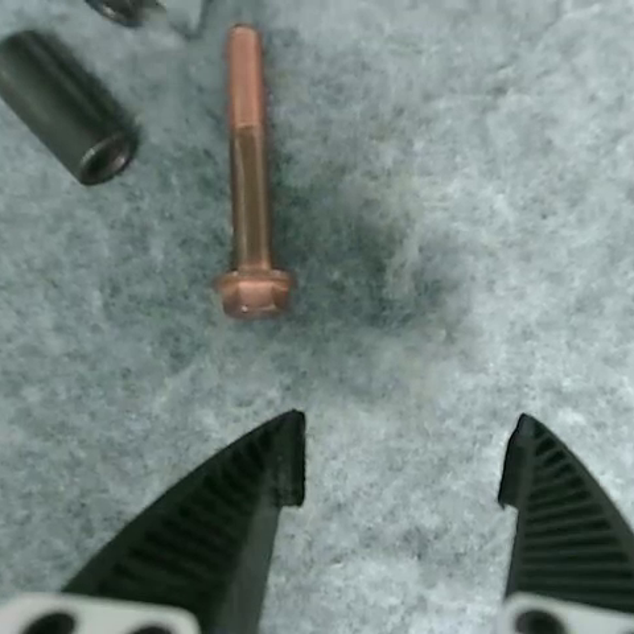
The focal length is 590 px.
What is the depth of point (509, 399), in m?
0.158
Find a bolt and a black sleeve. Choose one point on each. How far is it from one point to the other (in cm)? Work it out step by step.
Bolt: at (246, 173), depth ≈ 14.7 cm
Black sleeve: at (60, 86), depth ≈ 14.2 cm
Difference in the image plane ≈ 4.7 cm
Depth difference = 14.7 - 14.2 = 0.5 cm
Straight-line distance = sqrt(difference in the image plane^2 + depth difference^2) = sqrt(4.7^2 + 0.5^2) = 4.7 cm
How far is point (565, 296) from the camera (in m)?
0.161
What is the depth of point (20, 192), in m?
0.149
